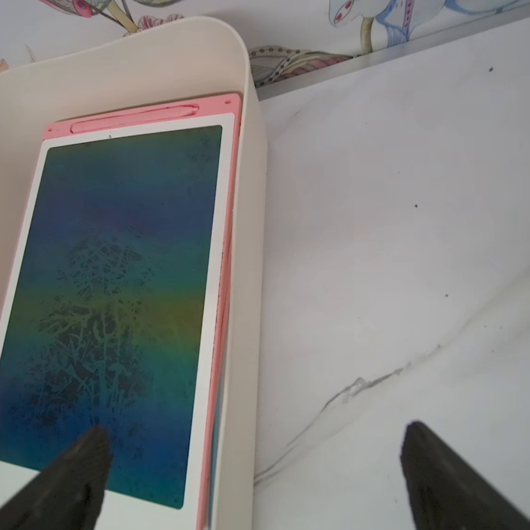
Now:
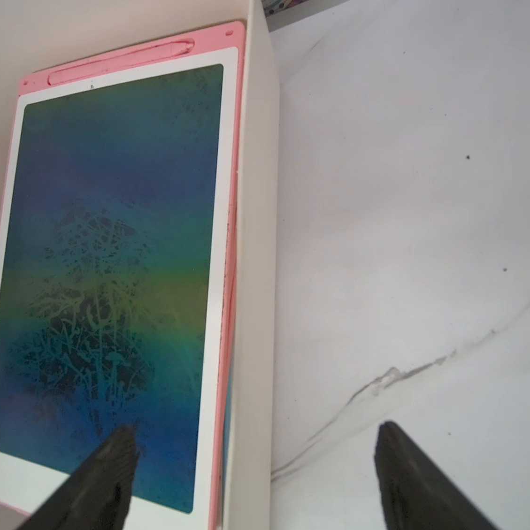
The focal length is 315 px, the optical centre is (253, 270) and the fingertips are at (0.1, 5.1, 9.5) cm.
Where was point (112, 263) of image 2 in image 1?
[119, 284]
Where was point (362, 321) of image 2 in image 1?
[333, 337]
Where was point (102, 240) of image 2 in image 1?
[111, 264]
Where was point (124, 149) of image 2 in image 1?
[135, 188]
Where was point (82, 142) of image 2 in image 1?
[99, 181]
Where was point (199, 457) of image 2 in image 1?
[190, 456]
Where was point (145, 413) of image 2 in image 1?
[142, 417]
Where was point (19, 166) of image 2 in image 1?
[39, 199]
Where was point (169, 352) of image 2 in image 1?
[167, 362]
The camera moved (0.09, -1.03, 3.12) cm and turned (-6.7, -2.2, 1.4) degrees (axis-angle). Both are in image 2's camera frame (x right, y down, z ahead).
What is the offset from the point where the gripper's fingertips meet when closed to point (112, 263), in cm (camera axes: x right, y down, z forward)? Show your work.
In image 1: (119, 284)
Lens distortion: small
Without the rotation = (119, 284) rotated by (6.7, 2.2, -1.4) degrees = (133, 250)
Parallax in x = 133 - 112 = 21 px
Pixels from centre = 133 - 253 = -120 px
Depth = (focal length · move right - pixels from centre · move ahead) / parallax = (315 · 0.09 - (-120) · 3.12) / 21 = (28.35 - (-374.4)) / 21 = 402.75 / 21 = 19.2 cm
Right of the camera = (x - centre x) · depth / focal length = (112 - 253) · 19.2 / 315 = -8.6 cm
Down from the camera = (y - centre y) · depth / focal length = (263 - 270) · 19.2 / 315 = -0.4 cm
From the fingertips = (right, down, depth) - fingertips = (-8.6, -0.4, 19.2) - (0.1, 5.1, 9.5) = (-8.7, -5.5, 9.7) cm
Between the fingers? no
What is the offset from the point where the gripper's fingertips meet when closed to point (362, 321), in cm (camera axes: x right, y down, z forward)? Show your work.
In image 1: (333, 337)
Lens distortion: small, but non-square pixels can throw off triangulation
Depth by eye ≈ 17.3 cm
Right of the camera ≈ 6.0 cm
Down from the camera ≈ 2.6 cm
From the fingertips = (right, down, depth) - fingertips = (6.0, 2.6, 17.3) - (0.1, 5.1, 9.5) = (5.9, -2.5, 7.8) cm
Between the fingers? no
